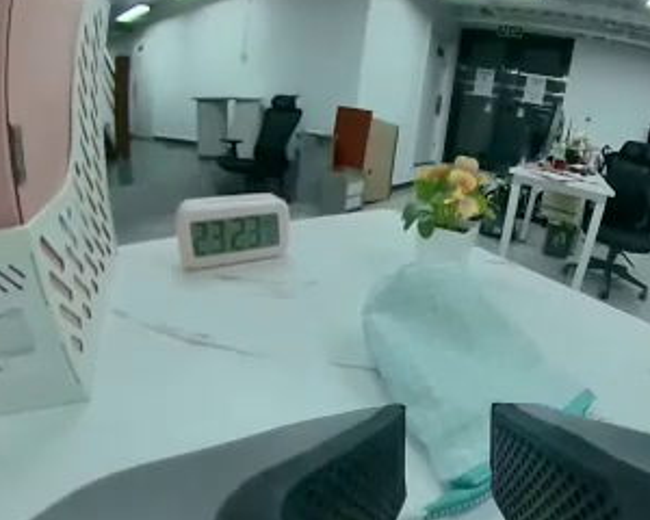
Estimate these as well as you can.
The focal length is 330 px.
- Which is the closer of the two, the spot at pixel (x=479, y=120) or the pouch at (x=458, y=345)?
- The pouch at (x=458, y=345).
- Which is the closer of the two, the spot at pixel (x=261, y=167) or the spot at pixel (x=436, y=313)?
- The spot at pixel (x=436, y=313).
- Which is the closer of the two, the spot at pixel (x=432, y=401) or the spot at pixel (x=349, y=139)?
- The spot at pixel (x=432, y=401).
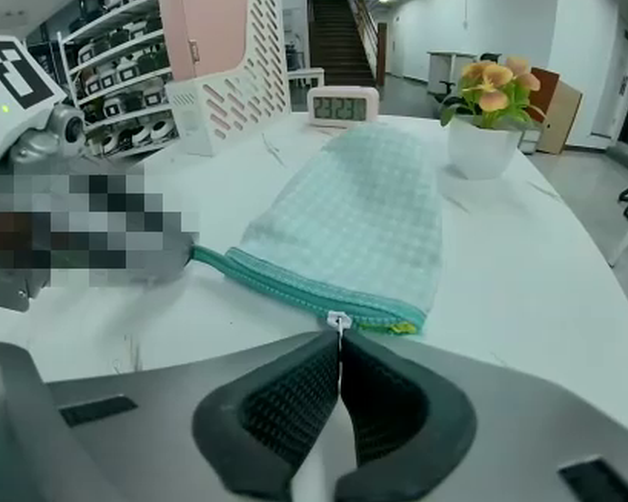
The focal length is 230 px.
- Which is the closer of the two, the spot at pixel (x=461, y=103) or the pouch at (x=355, y=220)?
- The pouch at (x=355, y=220).
- Which is the closer of the two, the spot at pixel (x=135, y=137) or the spot at pixel (x=257, y=298)?
- The spot at pixel (x=257, y=298).
- Which is the closer of the two, the spot at pixel (x=246, y=326) or the spot at pixel (x=476, y=16)?
- The spot at pixel (x=246, y=326).
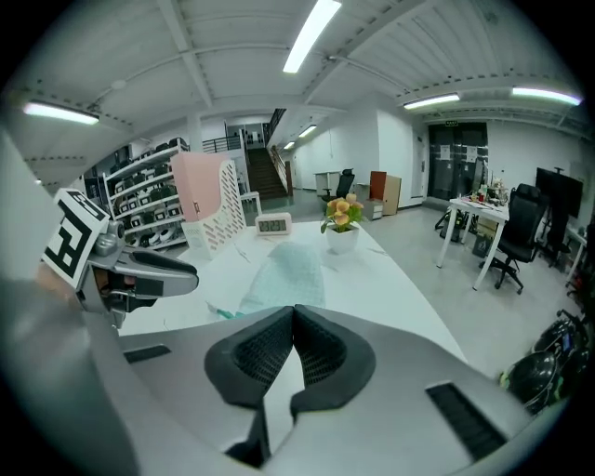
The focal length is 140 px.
- Which is the closer of the two, the pouch at (x=284, y=278) or the spot at pixel (x=274, y=173)?
- The pouch at (x=284, y=278).
- Which is the closer of the two, the spot at pixel (x=402, y=150) or the spot at pixel (x=254, y=117)?
- The spot at pixel (x=402, y=150).
- Which is the closer of the two, the spot at pixel (x=273, y=174) or the spot at pixel (x=213, y=198)?
- The spot at pixel (x=213, y=198).
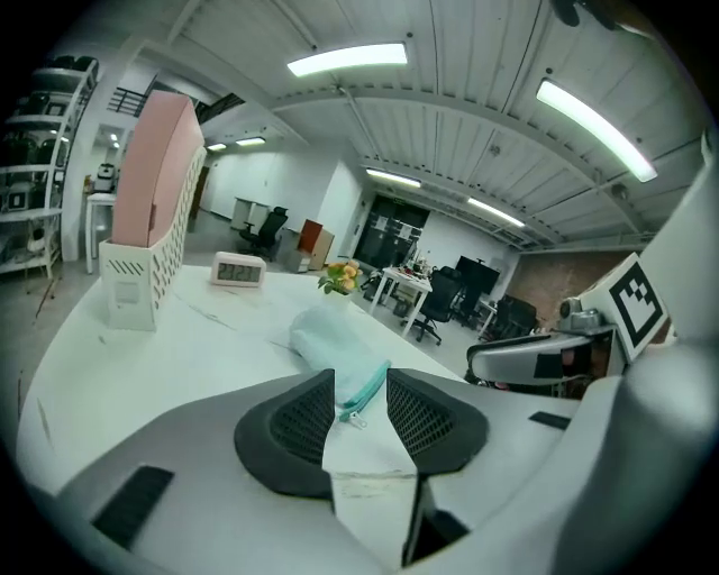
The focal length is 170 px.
- Which is the closer of the two, the pouch at (x=331, y=338) or the spot at pixel (x=453, y=219)?
- The pouch at (x=331, y=338).
- Which is the closer of the two, the spot at pixel (x=485, y=181) or the spot at pixel (x=257, y=234)?
- The spot at pixel (x=485, y=181).
- Which is the closer of the two, the spot at pixel (x=352, y=156) or the spot at pixel (x=451, y=340)?
- The spot at pixel (x=451, y=340).
